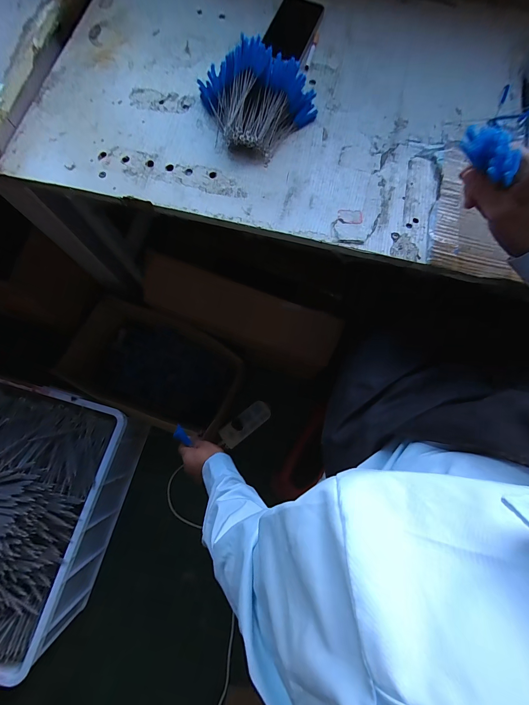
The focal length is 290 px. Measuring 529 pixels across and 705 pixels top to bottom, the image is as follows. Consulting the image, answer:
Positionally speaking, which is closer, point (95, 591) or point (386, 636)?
point (386, 636)

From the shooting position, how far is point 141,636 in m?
0.90

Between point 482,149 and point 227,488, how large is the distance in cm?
54.7

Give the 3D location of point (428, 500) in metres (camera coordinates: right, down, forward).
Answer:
(0.090, 0.081, 0.158)

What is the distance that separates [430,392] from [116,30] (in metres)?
0.82

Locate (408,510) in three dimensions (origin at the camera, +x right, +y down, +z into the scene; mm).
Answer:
(78, 86, 157)

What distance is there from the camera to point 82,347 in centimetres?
83.8

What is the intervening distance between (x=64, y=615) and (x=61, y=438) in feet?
1.48

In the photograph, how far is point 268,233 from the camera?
16.76 inches

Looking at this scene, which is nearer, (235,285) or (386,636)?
(386,636)

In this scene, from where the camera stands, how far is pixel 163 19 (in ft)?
1.74

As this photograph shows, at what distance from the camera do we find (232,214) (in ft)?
1.39

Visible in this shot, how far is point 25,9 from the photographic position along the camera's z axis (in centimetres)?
48.8

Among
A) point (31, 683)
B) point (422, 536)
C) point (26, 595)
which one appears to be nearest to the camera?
point (422, 536)

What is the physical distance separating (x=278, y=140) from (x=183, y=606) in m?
1.29

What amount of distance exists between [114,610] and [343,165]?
1.31m

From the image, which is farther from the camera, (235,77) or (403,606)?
(235,77)

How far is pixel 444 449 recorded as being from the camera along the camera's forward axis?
0.806 ft

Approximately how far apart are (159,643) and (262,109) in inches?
55.42

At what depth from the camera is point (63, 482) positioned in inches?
27.43

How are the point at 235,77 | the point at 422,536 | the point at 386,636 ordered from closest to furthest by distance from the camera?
1. the point at 386,636
2. the point at 422,536
3. the point at 235,77

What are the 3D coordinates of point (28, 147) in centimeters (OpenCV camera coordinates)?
(-37.3, -32.4, 45.6)

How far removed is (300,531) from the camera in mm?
184
